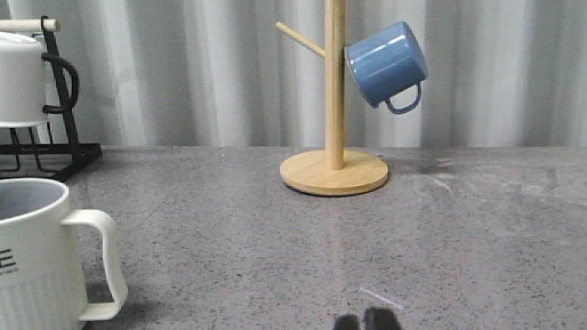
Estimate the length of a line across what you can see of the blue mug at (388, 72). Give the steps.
Real size: about 7.3 cm
Edge pixels: (358, 87), (422, 57)
Apparent size = sqrt((422 - 358)^2 + (87 - 57)^2) = 71 px
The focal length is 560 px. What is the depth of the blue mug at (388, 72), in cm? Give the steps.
Distance = focal length * real size / apparent size = 560 * 7.3 / 71 = 57.6 cm
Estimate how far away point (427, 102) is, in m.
0.776
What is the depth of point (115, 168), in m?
0.697
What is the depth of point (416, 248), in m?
0.491
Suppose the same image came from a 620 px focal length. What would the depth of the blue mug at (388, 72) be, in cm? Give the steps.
Distance = focal length * real size / apparent size = 620 * 7.3 / 71 = 63.7 cm
